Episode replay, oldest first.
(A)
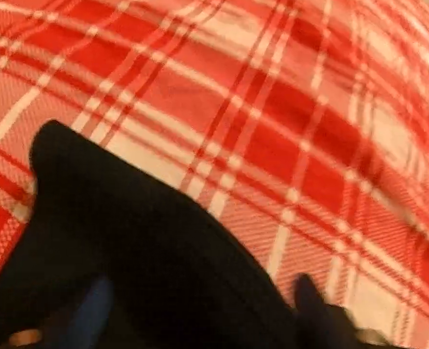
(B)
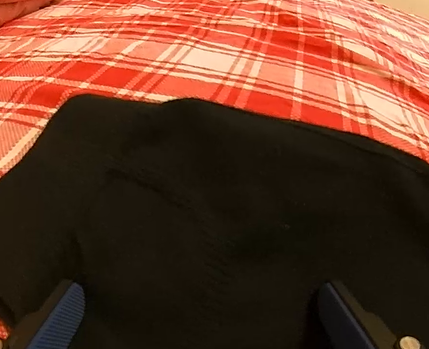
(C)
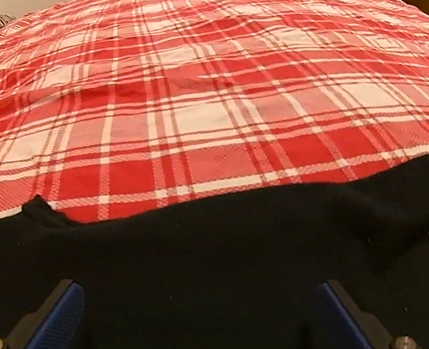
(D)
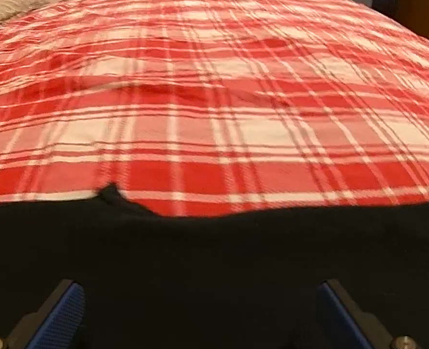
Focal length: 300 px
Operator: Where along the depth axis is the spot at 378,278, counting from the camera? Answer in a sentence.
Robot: The estimated depth of the spot at 378,278 from the camera is 12 cm.
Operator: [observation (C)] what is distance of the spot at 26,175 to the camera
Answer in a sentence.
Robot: From where the picture was taken, the spot at 26,175 is about 21 cm away.
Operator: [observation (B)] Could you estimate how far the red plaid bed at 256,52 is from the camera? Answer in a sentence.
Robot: From where the picture was taken, the red plaid bed at 256,52 is about 28 cm away.
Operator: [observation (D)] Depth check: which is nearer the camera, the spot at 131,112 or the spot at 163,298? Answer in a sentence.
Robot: The spot at 131,112 and the spot at 163,298 differ in depth, and the closer of them is the spot at 163,298.
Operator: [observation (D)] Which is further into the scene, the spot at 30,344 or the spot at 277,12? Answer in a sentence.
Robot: Of the spot at 30,344 and the spot at 277,12, the one farther from the camera is the spot at 277,12.
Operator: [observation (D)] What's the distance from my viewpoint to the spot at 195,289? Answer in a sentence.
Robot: The distance from the camera to the spot at 195,289 is 13 cm.
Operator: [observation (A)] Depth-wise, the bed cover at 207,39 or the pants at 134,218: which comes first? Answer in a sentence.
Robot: For the bed cover at 207,39 versus the pants at 134,218, closer to the camera is the pants.
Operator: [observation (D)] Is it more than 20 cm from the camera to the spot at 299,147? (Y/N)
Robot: Y
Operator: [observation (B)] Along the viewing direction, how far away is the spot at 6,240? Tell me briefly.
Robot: The depth of the spot at 6,240 is 10 cm.
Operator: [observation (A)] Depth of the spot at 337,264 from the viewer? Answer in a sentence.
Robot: The distance between the lens and the spot at 337,264 is 16 cm.
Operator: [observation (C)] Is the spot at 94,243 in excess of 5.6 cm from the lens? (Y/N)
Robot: Y
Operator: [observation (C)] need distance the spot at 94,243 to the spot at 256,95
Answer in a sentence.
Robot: distance from the spot at 94,243 to the spot at 256,95 is roughly 20 cm
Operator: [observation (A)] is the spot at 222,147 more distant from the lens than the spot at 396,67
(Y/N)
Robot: N
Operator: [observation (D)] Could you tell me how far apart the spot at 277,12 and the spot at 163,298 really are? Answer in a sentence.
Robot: As the crow flies, the spot at 277,12 to the spot at 163,298 is 75 cm.
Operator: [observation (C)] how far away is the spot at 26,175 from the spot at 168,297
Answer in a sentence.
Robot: Taking depth into account, the spot at 168,297 and the spot at 26,175 are 17 cm apart.
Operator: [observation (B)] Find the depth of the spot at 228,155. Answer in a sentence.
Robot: The photo places the spot at 228,155 at a depth of 12 cm.
